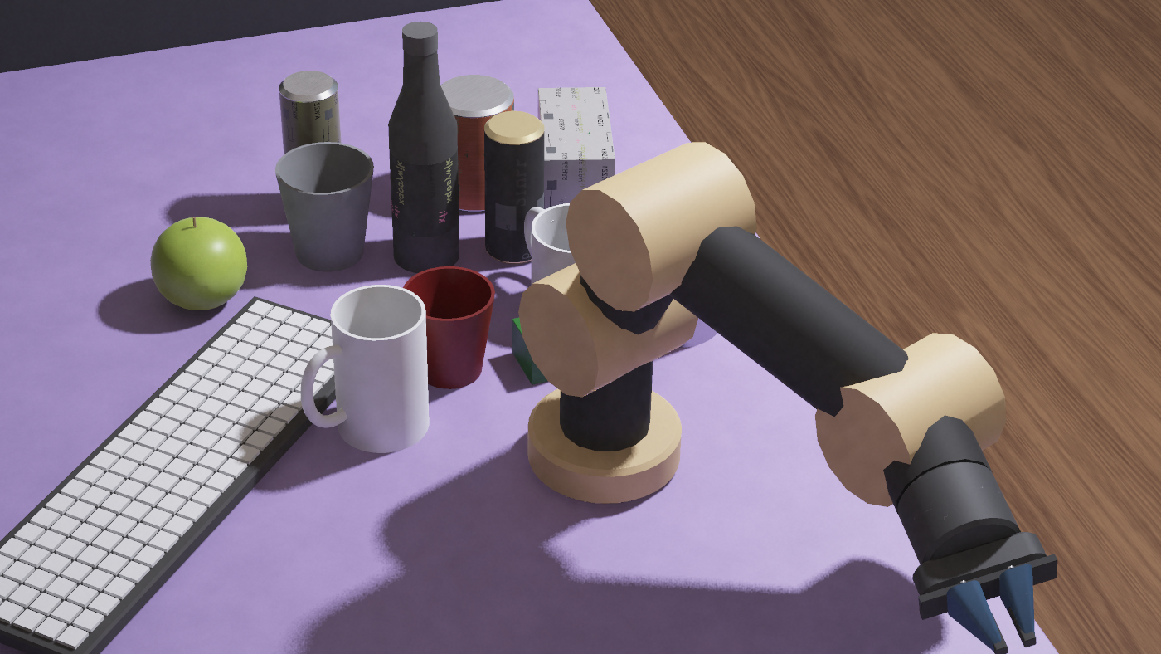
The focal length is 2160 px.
How long would a straight line from the spot at x=931, y=480 to the mug at x=375, y=369 be? No need to be exact. Reply in plain English.
Roughly 0.5 metres.

Which is nearer to us in this shot, the spot at x=571, y=602 or the can at x=512, y=182? Reply in plain English.
The spot at x=571, y=602, by the look of it.

Depth of the spot at x=531, y=213 from the viewer? No need to be exact. Reply in plain English.
Looks like 1.9 metres.

camera to the box at x=575, y=141 distance pls
No need to be exact. Reply in plain English.
I'd say 2.0 metres.

How far is the cup at x=454, y=323 from the box at x=575, y=141? No need to be exact. Reply in plain English.
Roughly 0.3 metres in a straight line.

what depth is the mug at x=375, y=369 at
No need to be exact. Reply in plain English.
Roughly 1.7 metres from the viewpoint.

How far from the spot at x=219, y=379 is the can at x=512, y=182? No need to be exact. Reply in plain English.
Roughly 0.3 metres.

